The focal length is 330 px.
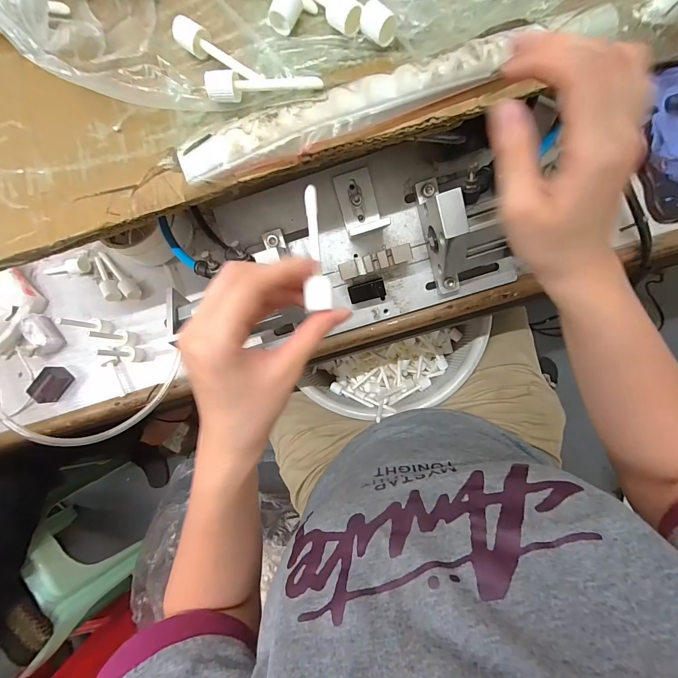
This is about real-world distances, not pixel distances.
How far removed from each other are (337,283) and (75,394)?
1.169ft

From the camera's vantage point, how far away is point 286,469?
0.524 metres

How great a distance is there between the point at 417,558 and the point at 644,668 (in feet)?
0.326

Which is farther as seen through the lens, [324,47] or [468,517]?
[324,47]

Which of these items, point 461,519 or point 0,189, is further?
point 0,189

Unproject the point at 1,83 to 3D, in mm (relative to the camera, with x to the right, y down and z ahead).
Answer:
(-293, -222, 283)

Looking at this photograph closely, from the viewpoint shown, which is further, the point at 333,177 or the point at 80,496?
the point at 80,496

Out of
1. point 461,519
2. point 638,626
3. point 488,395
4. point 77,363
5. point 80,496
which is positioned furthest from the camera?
point 80,496

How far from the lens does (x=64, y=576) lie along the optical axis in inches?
28.22

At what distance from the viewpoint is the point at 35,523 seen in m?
0.677

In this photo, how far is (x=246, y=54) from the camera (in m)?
0.245

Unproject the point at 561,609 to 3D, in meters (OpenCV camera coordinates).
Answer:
(0.107, 0.130, 0.157)

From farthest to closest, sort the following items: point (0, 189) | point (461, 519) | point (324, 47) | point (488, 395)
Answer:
point (488, 395), point (0, 189), point (324, 47), point (461, 519)

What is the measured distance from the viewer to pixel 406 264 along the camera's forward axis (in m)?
0.339

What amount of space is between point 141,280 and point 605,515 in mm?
486

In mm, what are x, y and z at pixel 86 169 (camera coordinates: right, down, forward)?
(-202, -136, 260)

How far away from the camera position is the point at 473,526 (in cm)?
20.4

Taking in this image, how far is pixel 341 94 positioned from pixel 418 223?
142 millimetres

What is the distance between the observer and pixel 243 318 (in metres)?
0.178

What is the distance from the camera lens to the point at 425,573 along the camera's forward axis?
0.188 m

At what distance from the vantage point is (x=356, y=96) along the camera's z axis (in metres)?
0.221

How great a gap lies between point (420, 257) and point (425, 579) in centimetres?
27.0

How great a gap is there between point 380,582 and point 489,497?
0.293 feet
